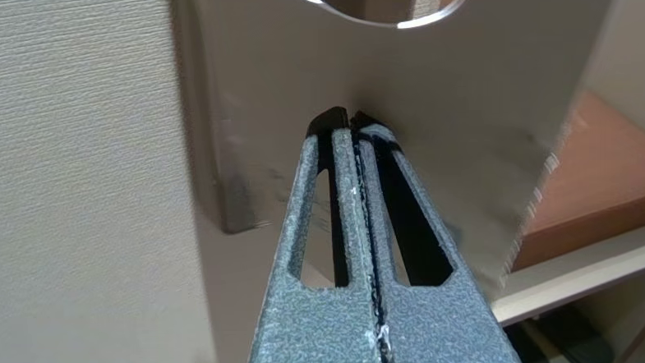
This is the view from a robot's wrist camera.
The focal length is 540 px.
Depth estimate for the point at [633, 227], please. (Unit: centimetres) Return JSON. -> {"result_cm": 80.2}
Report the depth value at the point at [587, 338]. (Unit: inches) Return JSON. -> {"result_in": 41.4}
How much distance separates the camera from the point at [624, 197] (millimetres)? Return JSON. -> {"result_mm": 742}
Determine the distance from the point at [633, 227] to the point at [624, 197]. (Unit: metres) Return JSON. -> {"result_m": 0.088}
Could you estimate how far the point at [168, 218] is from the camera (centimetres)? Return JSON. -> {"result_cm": 22.2}
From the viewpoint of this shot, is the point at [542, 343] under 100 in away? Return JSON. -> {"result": true}
